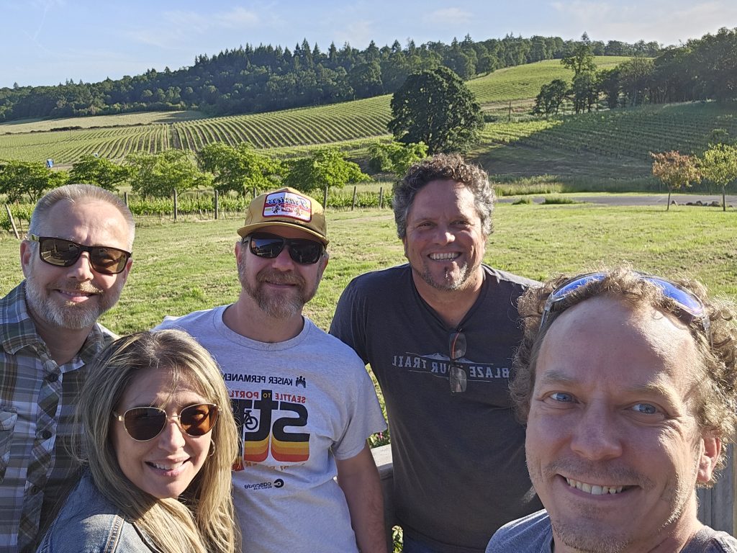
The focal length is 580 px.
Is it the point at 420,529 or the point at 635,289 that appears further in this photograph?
the point at 420,529

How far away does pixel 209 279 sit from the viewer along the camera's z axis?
12164 mm

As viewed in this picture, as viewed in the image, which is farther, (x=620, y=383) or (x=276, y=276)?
(x=276, y=276)

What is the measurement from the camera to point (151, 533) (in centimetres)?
173

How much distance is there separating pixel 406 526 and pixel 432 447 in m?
0.46

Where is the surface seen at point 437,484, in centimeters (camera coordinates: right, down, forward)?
(32, 96, 267)

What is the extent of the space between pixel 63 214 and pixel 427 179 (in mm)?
1675

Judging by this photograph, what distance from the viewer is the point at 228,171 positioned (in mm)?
35938

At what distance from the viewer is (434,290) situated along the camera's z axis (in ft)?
9.10

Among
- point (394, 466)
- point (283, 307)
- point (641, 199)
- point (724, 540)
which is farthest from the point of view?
point (641, 199)

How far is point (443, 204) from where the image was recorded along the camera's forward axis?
285 centimetres

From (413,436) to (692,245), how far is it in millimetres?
13125

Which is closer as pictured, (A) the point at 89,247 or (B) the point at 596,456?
(B) the point at 596,456

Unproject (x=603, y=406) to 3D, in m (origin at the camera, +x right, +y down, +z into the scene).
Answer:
(0.53, 0.29, 1.31)

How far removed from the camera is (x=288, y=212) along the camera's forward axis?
254 centimetres

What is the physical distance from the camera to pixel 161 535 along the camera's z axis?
5.73ft

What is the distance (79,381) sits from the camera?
232 cm

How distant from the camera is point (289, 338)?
2.44 meters

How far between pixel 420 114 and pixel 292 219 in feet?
214

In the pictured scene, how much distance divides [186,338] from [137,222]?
26.5m

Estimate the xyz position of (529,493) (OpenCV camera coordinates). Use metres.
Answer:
(0.75, 1.01, 2.69)

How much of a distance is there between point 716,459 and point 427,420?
1.41 m

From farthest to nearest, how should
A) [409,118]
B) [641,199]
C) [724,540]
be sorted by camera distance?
1. [409,118]
2. [641,199]
3. [724,540]
